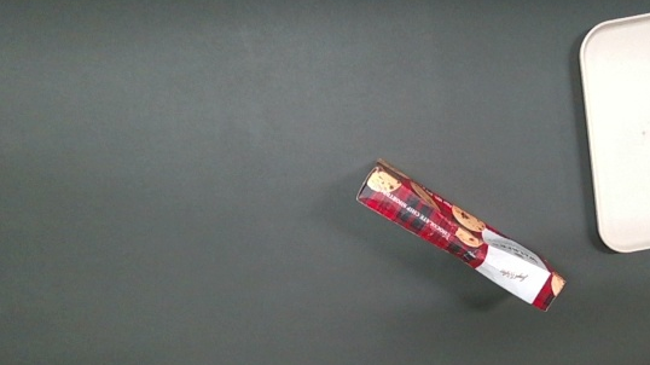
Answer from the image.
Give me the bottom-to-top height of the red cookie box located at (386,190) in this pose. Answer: 92mm
